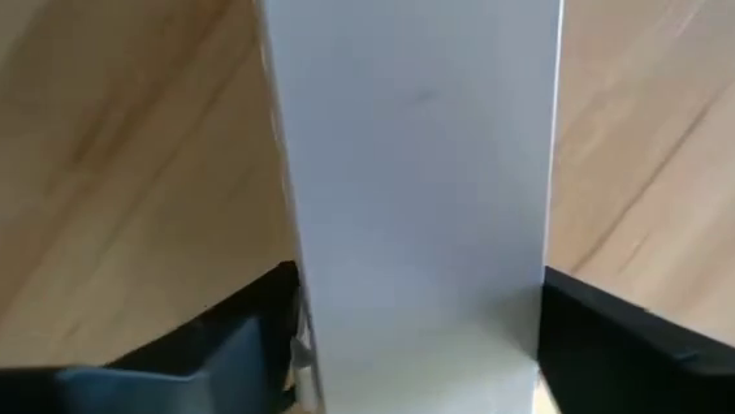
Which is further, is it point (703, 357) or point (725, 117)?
point (725, 117)

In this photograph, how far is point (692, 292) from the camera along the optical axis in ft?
0.617

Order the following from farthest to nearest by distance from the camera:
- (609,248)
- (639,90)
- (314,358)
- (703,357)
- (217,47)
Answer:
1. (609,248)
2. (639,90)
3. (217,47)
4. (314,358)
5. (703,357)

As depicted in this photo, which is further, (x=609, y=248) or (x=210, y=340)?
(x=609, y=248)

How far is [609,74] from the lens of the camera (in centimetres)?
13.8

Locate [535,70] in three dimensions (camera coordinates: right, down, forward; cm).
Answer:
(2.8, -2.3, 7.0)

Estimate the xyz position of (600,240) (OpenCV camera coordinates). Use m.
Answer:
(0.090, 0.013, 0.161)

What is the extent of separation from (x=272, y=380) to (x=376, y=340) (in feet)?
0.073

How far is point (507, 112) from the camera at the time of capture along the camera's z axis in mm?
72

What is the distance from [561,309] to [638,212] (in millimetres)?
104

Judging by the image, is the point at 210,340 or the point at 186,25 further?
the point at 186,25

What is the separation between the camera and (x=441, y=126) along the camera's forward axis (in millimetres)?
71

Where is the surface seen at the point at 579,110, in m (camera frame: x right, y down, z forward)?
(0.071, -0.032, 0.139)

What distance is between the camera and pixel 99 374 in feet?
0.122

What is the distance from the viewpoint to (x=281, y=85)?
6.5 cm

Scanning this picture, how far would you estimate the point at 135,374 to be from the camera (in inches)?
1.66

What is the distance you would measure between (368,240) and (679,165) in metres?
0.149

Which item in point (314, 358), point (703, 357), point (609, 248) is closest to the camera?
point (703, 357)

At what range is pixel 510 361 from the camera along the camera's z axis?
0.295 ft

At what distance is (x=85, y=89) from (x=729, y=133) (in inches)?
8.56

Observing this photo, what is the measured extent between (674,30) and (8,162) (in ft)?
0.649

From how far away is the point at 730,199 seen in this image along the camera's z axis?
175mm

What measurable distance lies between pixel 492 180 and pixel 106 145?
0.301 feet
